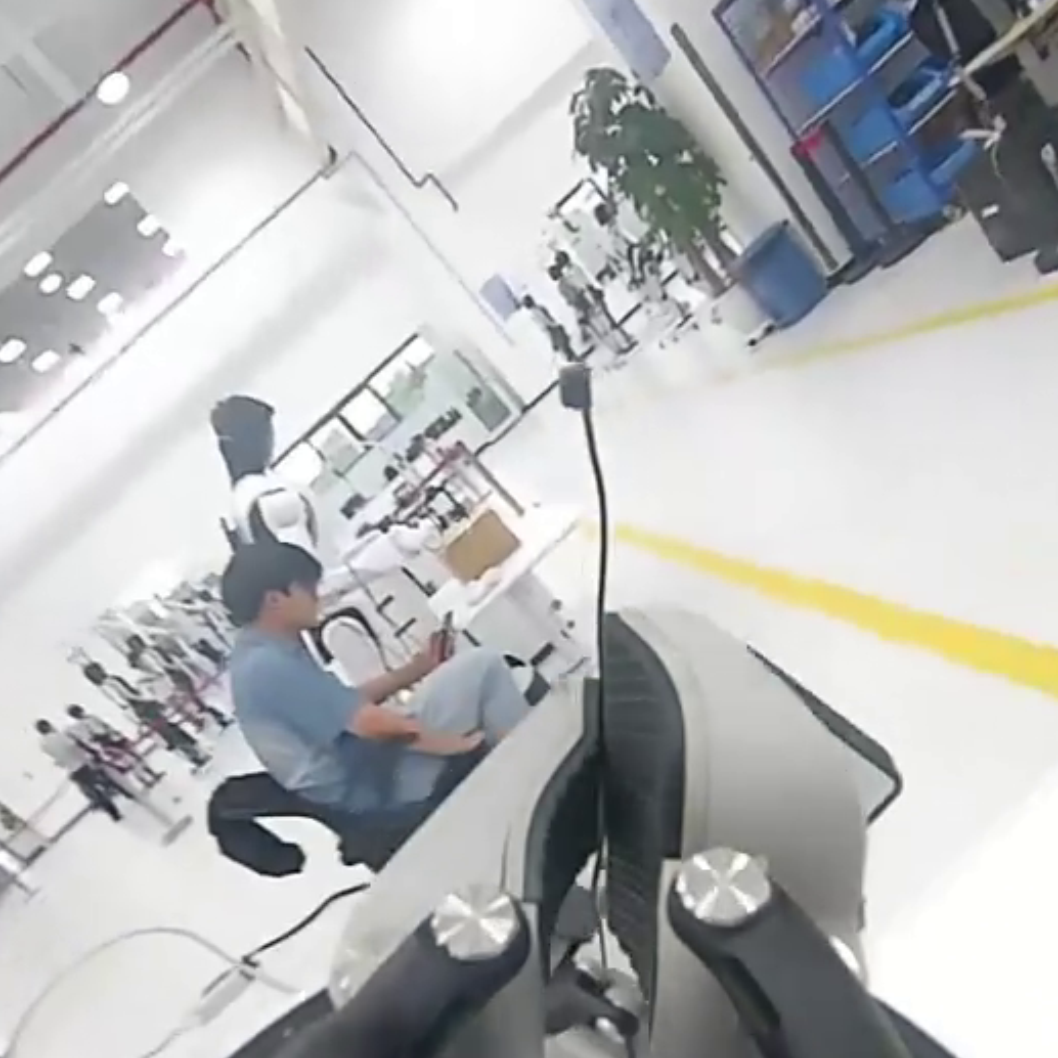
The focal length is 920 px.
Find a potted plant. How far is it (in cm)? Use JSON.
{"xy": [631, 142], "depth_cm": 541.7}
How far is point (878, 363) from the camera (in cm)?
404.7
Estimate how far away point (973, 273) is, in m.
4.04
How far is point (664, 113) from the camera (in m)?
5.37
